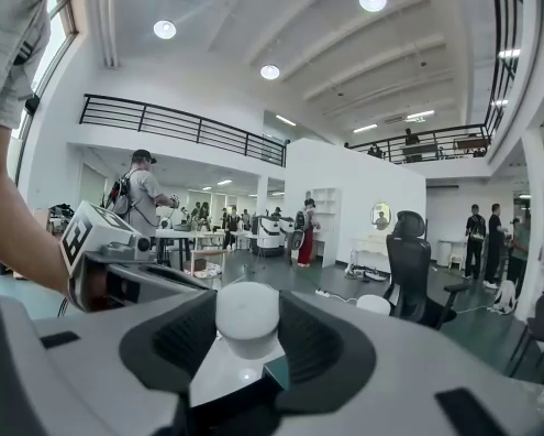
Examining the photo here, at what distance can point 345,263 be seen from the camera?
3757 millimetres

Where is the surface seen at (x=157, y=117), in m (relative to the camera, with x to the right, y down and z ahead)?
(-2.720, -2.450, 3.051)

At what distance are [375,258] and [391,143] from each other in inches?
141.97

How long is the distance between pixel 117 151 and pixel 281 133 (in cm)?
520.3

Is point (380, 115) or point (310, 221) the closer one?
point (310, 221)

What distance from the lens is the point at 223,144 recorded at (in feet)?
13.75

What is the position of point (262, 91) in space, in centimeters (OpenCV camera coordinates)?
(-23.8, -417.6, 467.6)

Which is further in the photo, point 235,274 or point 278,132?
point 278,132

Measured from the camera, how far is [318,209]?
14.090 feet

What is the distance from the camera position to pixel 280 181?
5.40m

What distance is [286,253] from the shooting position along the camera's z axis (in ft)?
14.62

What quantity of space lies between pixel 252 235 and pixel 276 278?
5.021 ft

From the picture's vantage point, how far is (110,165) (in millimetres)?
3444

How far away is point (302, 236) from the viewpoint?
152.38 inches

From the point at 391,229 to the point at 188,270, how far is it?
367.2 centimetres

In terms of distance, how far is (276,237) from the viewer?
4330 mm

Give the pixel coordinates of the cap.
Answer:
(250, 322)
